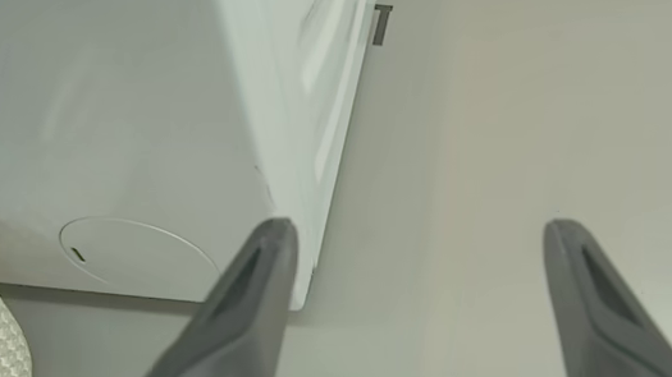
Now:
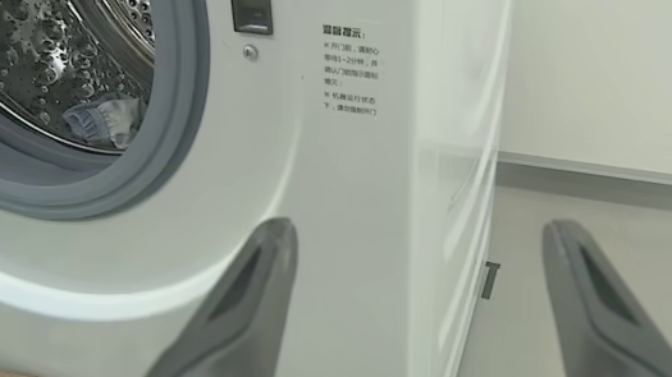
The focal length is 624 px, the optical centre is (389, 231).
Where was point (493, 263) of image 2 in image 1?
[384, 6]
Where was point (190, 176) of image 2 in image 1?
out of view
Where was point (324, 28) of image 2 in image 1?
out of view
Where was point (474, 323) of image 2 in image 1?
[365, 74]
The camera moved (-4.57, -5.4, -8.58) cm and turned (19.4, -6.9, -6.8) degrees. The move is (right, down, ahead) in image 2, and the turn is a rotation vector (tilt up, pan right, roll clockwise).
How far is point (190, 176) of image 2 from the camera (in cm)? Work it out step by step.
In image 1: out of view, so can't triangulate
Depth ≈ 41.3 cm
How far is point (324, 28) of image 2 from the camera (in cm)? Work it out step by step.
In image 1: out of view, so can't triangulate
Depth ≈ 31.4 cm
